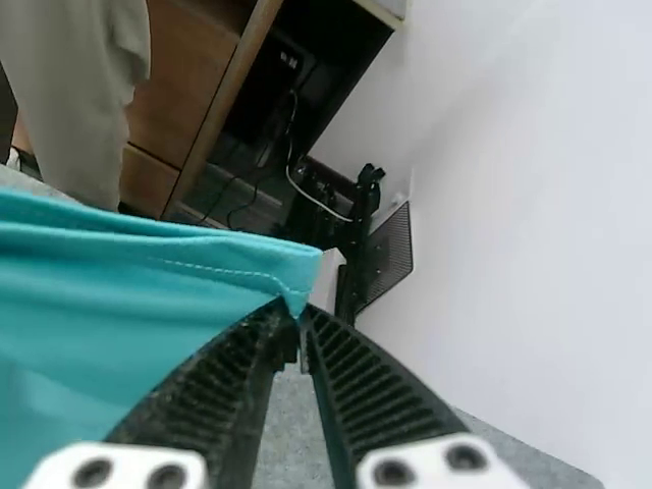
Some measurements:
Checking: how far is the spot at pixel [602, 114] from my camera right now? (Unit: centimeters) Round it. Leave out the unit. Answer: 70
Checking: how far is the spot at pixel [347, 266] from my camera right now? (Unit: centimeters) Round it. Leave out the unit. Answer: 116
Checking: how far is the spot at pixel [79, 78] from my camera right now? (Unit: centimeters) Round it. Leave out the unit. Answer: 60
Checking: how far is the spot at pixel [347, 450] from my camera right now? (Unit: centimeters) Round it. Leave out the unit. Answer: 8
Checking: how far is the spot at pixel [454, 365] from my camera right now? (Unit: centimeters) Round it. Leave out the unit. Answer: 76
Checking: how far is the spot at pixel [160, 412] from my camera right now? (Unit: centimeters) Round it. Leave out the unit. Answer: 9
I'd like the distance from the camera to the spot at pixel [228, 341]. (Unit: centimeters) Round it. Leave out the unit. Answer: 11
